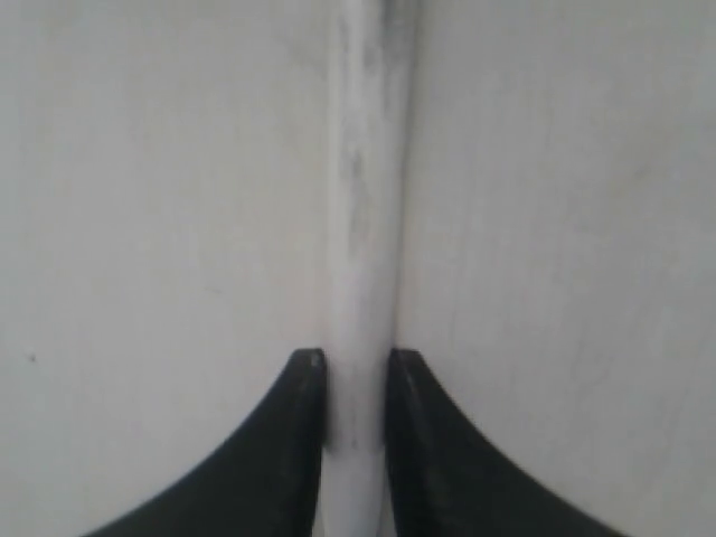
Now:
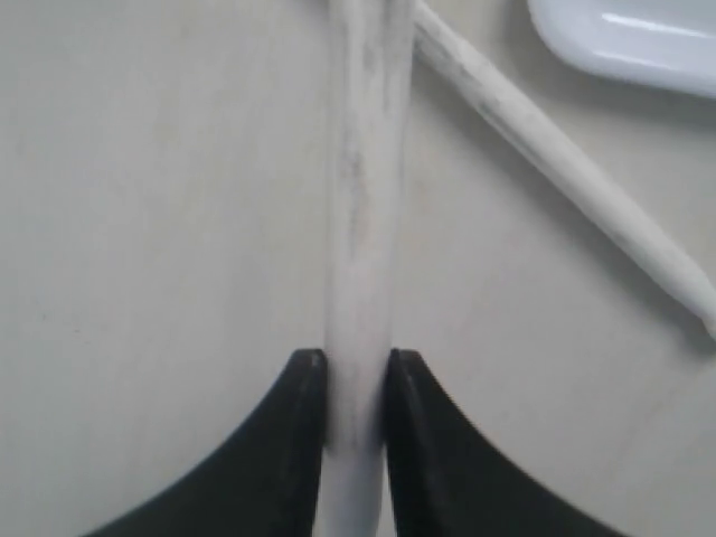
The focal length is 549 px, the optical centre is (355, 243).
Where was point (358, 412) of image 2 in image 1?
moved
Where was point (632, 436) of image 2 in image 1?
out of view
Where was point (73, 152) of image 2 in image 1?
hidden
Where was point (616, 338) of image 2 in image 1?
out of view
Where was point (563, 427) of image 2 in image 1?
out of view
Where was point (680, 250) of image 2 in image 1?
out of view
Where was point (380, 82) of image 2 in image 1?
moved
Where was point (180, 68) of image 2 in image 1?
[626, 255]
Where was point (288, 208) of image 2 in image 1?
out of view
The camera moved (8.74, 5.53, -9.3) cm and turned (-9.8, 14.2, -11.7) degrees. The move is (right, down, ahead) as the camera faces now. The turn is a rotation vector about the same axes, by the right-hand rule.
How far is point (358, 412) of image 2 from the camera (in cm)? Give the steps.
In image 1: it moved, so can't triangulate
Depth by eye ≈ 11.0 cm
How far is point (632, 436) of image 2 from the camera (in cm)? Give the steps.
In image 1: out of view, so can't triangulate
Depth by eye ≈ 24.0 cm
